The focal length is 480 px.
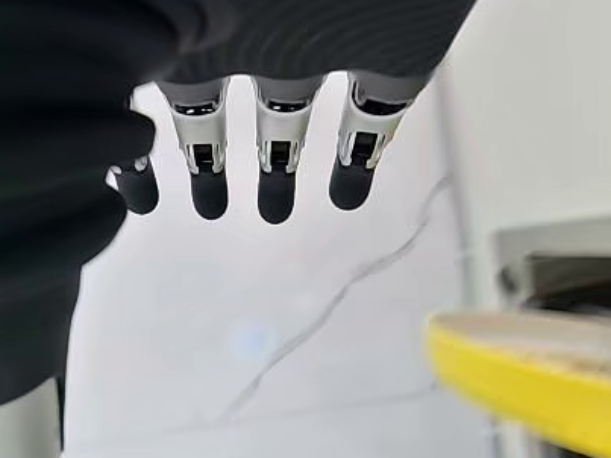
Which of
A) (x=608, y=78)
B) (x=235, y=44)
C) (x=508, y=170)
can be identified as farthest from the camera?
(x=508, y=170)

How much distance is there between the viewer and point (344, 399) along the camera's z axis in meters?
0.572

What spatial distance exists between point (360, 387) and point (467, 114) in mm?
323

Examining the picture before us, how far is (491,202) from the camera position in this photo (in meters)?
0.493

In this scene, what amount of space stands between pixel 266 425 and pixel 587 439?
44.9 cm

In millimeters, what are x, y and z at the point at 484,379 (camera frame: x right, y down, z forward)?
(81, 70, 226)

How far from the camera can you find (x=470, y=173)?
1.796ft

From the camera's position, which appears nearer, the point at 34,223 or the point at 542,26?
the point at 34,223

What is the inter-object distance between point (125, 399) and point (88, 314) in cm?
12.0

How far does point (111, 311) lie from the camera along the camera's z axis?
0.573 meters

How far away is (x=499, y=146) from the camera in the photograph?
45.4cm

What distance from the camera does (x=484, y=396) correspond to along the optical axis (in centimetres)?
22.5

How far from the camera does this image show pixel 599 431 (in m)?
0.182

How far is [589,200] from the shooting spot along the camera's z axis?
32.0 cm

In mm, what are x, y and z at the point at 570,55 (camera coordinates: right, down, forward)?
(153, -100, 317)

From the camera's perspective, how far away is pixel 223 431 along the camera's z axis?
0.572 meters

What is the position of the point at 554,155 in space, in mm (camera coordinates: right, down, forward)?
(165, -48, 357)

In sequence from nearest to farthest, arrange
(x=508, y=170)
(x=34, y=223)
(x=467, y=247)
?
1. (x=34, y=223)
2. (x=508, y=170)
3. (x=467, y=247)

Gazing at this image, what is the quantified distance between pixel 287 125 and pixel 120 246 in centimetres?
48.1

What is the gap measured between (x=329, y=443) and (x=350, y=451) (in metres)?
0.027

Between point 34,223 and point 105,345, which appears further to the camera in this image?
point 105,345

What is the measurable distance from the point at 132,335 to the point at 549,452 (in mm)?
452

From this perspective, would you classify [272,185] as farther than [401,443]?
No
